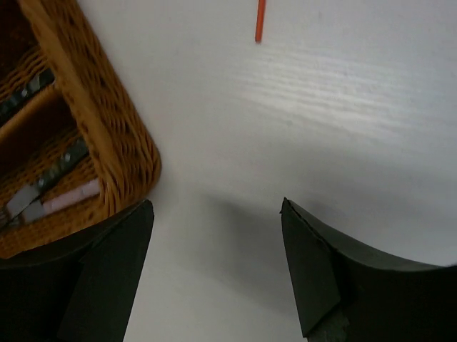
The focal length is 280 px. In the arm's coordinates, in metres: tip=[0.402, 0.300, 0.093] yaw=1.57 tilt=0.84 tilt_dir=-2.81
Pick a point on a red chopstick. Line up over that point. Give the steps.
Red chopstick: at (258, 39)
Going straight down, the gripper lands at: (252, 187)
Error right in the image ≈ 0.003 m
Error up in the image ≈ 0.109 m
Image right, in the arm's axes = (cos(yaw), sin(yaw)) = (cos(1.57), sin(1.57)) = (0.001, 1.000)
Image up, in the arm's axes = (-sin(yaw), cos(yaw)) = (-1.000, 0.001)
Move = error right × image right + error up × image up = 0.003 × (0.001, 1.000) + 0.109 × (-1.000, 0.001) = (-0.109, 0.003) m
Target = tip + move = (0.402, 0.300) + (-0.109, 0.003) = (0.293, 0.303) m
Length of the move = √((-0.109)² + 0.003²) = 0.109 m
Lined up before the move (within 0.02 m)? 0.109 ≥ 0.02, so no
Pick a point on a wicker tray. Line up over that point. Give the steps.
Wicker tray: at (88, 103)
Going straight down, the gripper lands at: (252, 187)
Error right in the image ≈ -0.099 m
Error up in the image ≈ 0.060 m
Image right, in the arm's axes = (cos(yaw), sin(yaw)) = (cos(1.57), sin(1.57)) = (0.001, 1.000)
Image up, in the arm's axes = (-sin(yaw), cos(yaw)) = (-1.000, 0.001)
Move = error right × image right + error up × image up = -0.099 × (0.001, 1.000) + 0.060 × (-1.000, 0.001) = (-0.060, -0.099) m
Target = tip + move = (0.402, 0.300) + (-0.060, -0.099) = (0.342, 0.201) m
Length of the move = √((-0.060)² + (-0.099)²) = 0.116 m
Lined up before the move (within 0.02 m)? 0.116 ≥ 0.02, so no
